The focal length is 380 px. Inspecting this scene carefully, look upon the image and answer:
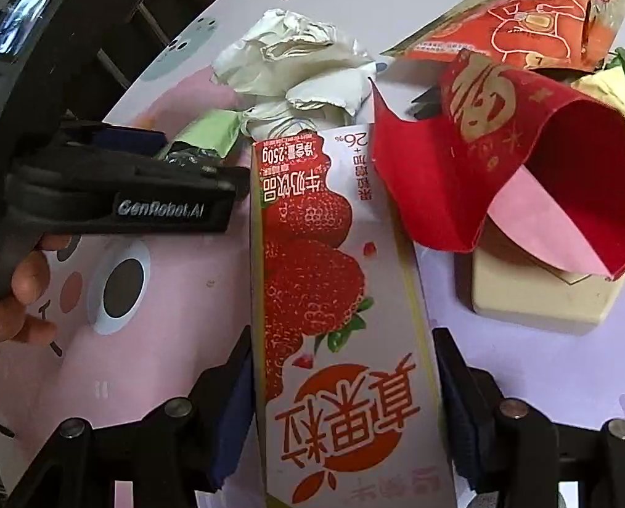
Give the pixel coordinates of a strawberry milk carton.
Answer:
[340,314]

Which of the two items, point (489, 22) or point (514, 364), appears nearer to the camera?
point (514, 364)

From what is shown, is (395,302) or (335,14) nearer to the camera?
(395,302)

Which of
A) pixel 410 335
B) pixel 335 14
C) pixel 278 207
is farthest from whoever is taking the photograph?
pixel 335 14

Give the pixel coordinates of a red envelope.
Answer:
(531,154)

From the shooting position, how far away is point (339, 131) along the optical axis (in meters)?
0.136

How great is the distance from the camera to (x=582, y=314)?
9.9cm

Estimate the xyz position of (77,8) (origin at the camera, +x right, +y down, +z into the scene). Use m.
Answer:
(-0.076, -0.073, 0.083)

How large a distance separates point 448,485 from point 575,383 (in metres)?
0.058

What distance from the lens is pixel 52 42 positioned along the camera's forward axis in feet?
0.276

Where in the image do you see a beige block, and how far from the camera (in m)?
[543,290], 0.106 m

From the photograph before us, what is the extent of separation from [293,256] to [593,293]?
0.100 m

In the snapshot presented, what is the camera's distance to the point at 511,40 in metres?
0.133

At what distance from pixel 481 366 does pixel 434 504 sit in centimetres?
5.3

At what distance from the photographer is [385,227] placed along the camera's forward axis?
0.393 ft

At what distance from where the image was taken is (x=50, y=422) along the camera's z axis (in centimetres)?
18.5

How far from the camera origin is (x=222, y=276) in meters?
0.179

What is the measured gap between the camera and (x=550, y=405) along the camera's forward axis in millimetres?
100

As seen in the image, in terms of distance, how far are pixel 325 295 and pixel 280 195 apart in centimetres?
4.0

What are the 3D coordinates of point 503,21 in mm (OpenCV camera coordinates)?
(88, -110, 138)
